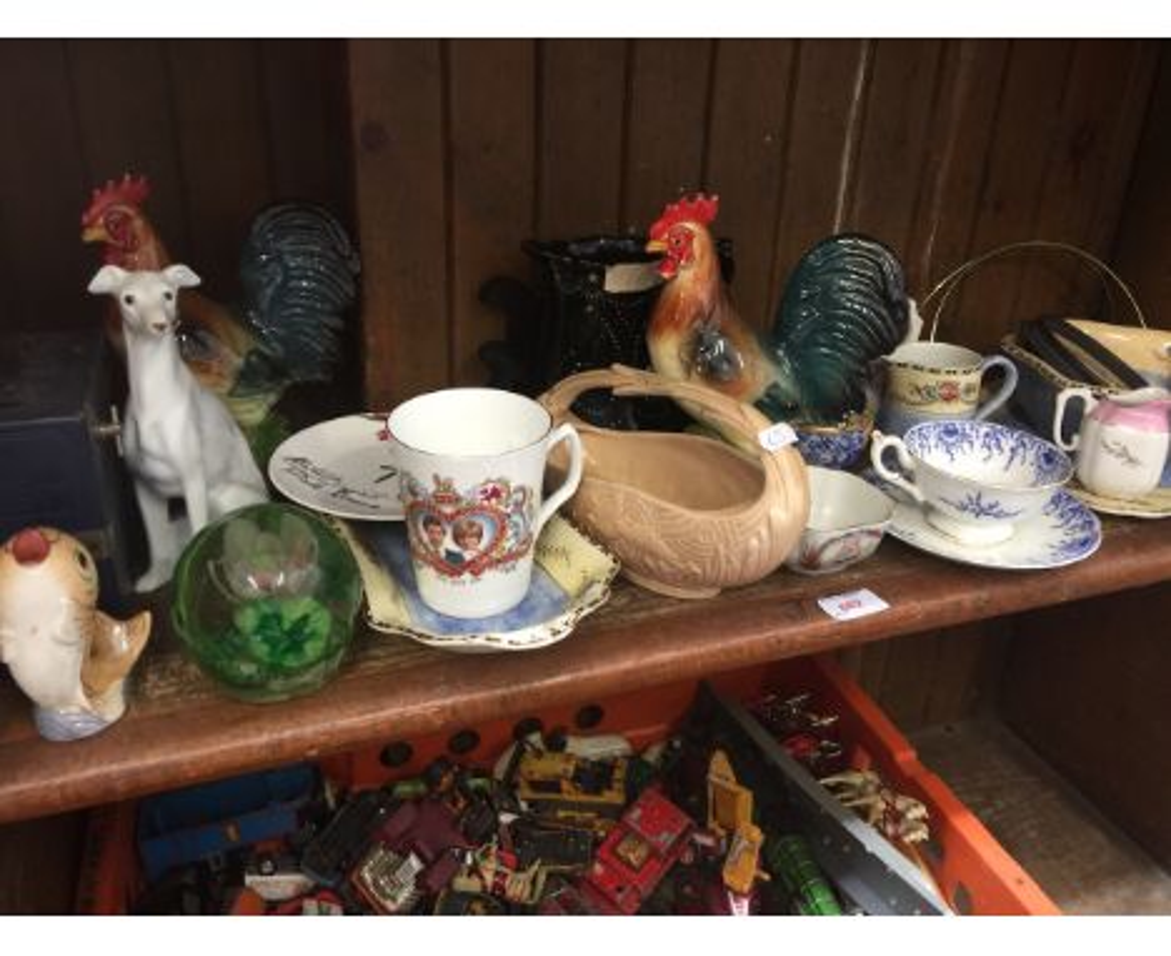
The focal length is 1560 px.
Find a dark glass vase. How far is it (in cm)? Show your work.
Position in the image: (581, 324)
Endpoints: (551, 241), (619, 426)
Size in pixels = √((619 − 551)² + (426 − 241)²) = 197 px
Actual size ≈ 11.3 cm
Distance from the camera = focal length × actual size ÷ size in pixels = 1560 × 11.3 ÷ 197 = 89.5 cm
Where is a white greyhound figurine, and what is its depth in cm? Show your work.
Position in the image: (173, 421)
Endpoints: (141, 271), (168, 579)
Size in pixels = √((168 − 141)² + (579 − 271)²) = 309 px
Actual size ≈ 15.7 cm
Distance from the camera = focal length × actual size ÷ size in pixels = 1560 × 15.7 ÷ 309 = 79.3 cm
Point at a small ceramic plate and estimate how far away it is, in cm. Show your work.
Position in the image: (514, 629)
Endpoints: (366, 591), (609, 591)
Size in pixels = 609 − 366 = 243 px
Actual size ≈ 12.5 cm
Distance from the camera = focal length × actual size ÷ size in pixels = 1560 × 12.5 ÷ 243 = 80.2 cm
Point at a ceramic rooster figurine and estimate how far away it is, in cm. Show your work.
Position in the image: (271, 296)
Endpoints: (83, 213), (339, 346)
Size in pixels = √((339 − 83)² + (346 − 213)²) = 288 px
Actual size ≈ 16.0 cm
Distance from the camera = focal length × actual size ÷ size in pixels = 1560 × 16.0 ÷ 288 = 86.7 cm
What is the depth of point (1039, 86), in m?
1.042
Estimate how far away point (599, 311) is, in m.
0.888
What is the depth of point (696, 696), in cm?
116.4
